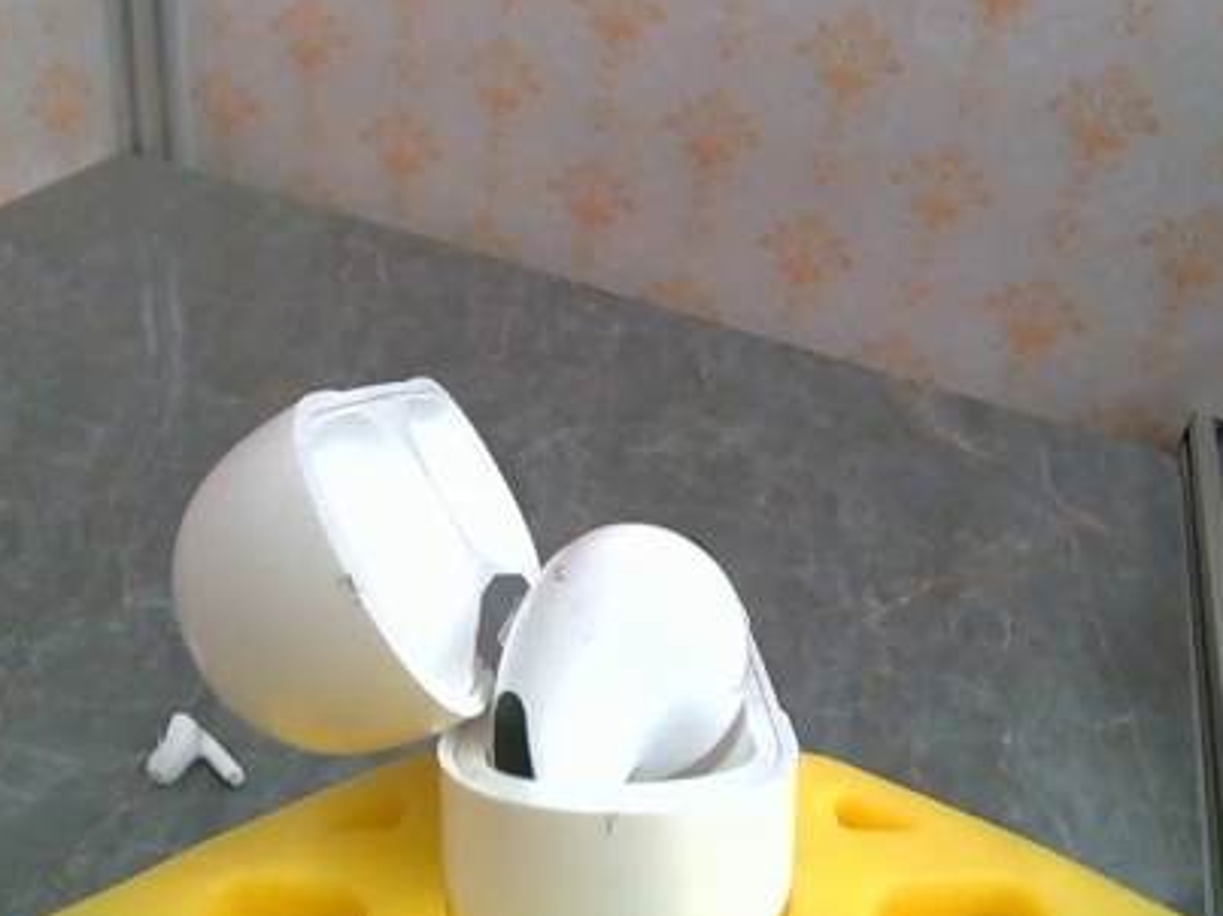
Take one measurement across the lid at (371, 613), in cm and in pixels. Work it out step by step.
True span ≈ 2.0 cm
Edges: (274, 419), (433, 736)
Span in pixels = √((433 - 274)² + (736 - 419)²) = 355 px
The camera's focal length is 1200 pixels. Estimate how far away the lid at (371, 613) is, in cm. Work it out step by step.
Distance from the camera = focal length · true span / span in pixels = 1200 · 2.0 / 355 = 6.8 cm
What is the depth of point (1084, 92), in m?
0.64
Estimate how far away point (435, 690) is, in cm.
6.5
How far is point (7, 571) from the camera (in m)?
0.47
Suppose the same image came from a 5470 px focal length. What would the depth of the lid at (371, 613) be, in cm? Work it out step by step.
Distance from the camera = focal length · true span / span in pixels = 5470 · 2.0 / 355 = 30.8 cm
